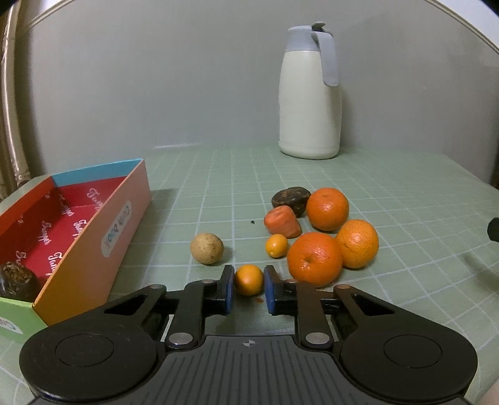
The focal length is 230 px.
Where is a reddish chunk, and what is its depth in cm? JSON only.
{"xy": [282, 221], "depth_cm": 21.2}
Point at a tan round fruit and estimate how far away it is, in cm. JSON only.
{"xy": [206, 248], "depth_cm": 17.5}
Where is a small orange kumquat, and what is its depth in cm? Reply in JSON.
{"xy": [249, 279], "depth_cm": 14.0}
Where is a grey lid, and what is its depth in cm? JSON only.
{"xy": [302, 40], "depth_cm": 32.7}
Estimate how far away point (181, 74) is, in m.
0.453
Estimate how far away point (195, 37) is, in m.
0.410
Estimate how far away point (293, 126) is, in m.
0.411
